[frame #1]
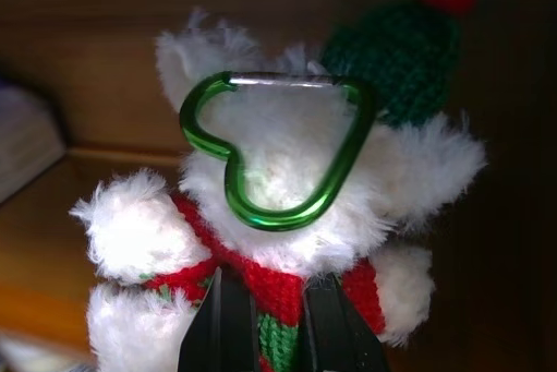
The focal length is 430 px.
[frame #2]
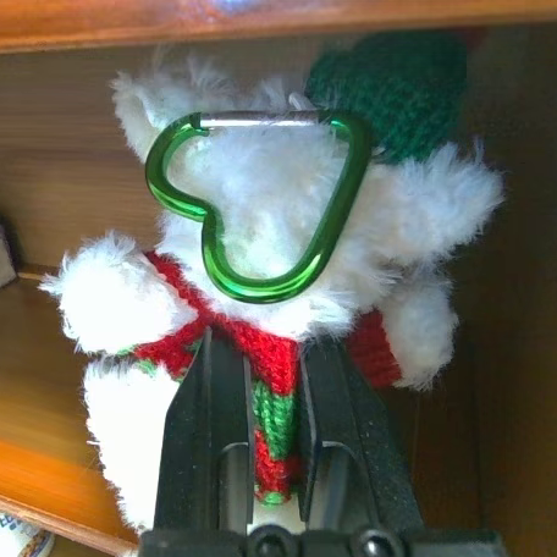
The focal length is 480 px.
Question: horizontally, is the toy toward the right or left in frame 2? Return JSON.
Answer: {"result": "left"}

